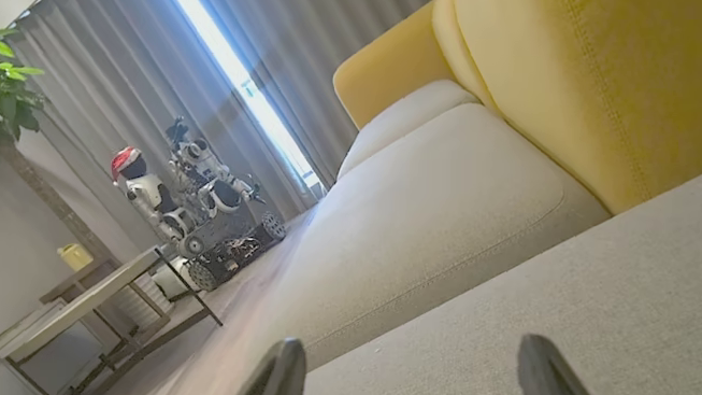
camera depth of point 386,44: 293 centimeters.
true distance point 270,52 to point 463,112: 264 centimeters.
camera proximity point 598,157 vs point 270,52: Point 598,157.
point 317,268 vs point 149,315 closest: Point 317,268.
point 392,189 distance from viewpoint: 105 centimeters.
point 463,112 distance to camera: 150 centimeters.
Distance (point 317,268, point 149,315): 286 centimeters.
